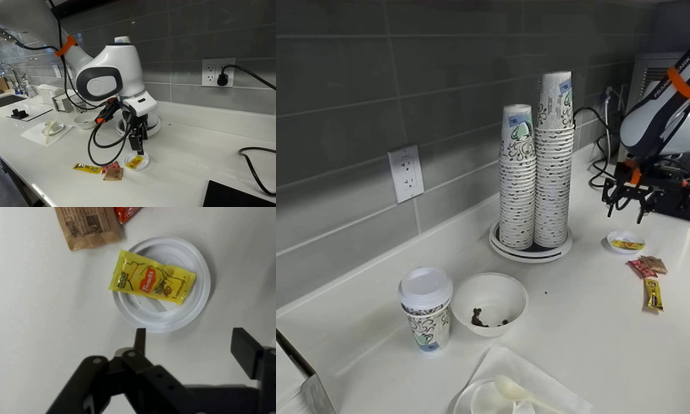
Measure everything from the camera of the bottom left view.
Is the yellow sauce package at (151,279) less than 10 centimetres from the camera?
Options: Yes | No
No
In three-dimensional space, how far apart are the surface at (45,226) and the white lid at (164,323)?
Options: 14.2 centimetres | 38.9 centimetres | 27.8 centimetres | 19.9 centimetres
14.2 centimetres
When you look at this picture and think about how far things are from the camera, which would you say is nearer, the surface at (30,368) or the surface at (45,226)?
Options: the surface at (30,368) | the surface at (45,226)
the surface at (45,226)
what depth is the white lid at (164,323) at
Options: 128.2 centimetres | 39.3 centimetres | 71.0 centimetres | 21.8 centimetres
21.8 centimetres
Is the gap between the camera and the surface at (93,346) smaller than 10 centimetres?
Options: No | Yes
No
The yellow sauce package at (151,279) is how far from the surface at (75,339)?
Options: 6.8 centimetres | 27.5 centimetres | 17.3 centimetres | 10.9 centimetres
10.9 centimetres
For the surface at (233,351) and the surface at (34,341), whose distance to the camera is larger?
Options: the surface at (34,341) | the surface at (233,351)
the surface at (34,341)
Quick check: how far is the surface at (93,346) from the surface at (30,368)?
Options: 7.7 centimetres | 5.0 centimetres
7.7 centimetres
